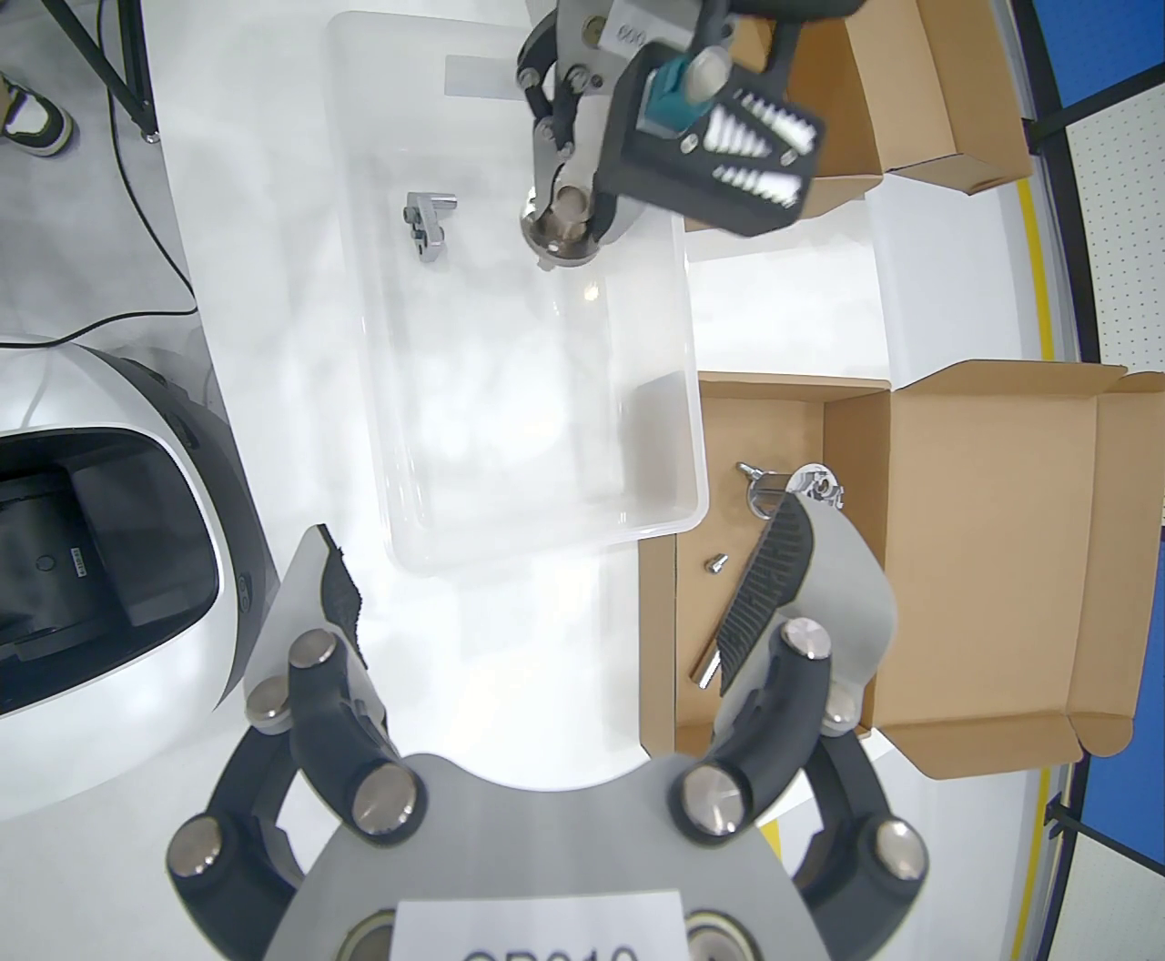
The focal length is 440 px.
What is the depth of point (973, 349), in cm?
115.8
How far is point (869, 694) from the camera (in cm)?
38.5
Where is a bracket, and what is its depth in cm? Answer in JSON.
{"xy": [427, 222], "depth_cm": 29.7}
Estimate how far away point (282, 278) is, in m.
0.291
